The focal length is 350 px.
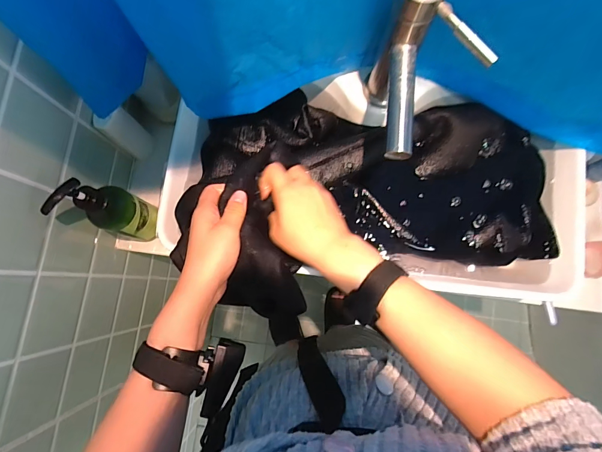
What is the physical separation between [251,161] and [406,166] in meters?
0.22

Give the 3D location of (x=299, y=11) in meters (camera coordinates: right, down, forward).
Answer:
(-0.002, -0.210, 0.342)

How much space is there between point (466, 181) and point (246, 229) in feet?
1.05

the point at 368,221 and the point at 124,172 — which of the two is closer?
the point at 368,221

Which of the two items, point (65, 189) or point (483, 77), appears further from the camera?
point (483, 77)

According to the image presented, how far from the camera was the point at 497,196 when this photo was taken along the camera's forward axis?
0.49 metres

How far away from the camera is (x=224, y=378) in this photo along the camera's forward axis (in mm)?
343

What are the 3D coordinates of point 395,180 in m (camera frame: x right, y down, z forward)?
(0.133, -0.064, 0.490)

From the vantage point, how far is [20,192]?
1.231 ft

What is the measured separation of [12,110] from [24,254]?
0.15 m

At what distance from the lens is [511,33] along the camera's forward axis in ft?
1.29

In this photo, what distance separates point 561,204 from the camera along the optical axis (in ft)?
1.54

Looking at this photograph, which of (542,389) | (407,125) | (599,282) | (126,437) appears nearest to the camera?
(542,389)

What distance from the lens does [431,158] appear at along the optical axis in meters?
0.49

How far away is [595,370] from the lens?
97.1cm

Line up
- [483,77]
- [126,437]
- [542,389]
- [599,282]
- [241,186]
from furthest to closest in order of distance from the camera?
[599,282] → [483,77] → [241,186] → [126,437] → [542,389]

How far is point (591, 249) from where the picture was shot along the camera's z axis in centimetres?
53.7

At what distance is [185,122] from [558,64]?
45.4 cm

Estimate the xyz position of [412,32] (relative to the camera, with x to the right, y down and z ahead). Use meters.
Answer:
(0.110, -0.191, 0.345)

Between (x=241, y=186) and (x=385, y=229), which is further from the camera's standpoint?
(x=385, y=229)

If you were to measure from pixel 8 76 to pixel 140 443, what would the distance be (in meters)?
0.37

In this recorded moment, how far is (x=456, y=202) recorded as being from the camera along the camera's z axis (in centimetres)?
48.7

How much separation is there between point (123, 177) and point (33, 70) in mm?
217
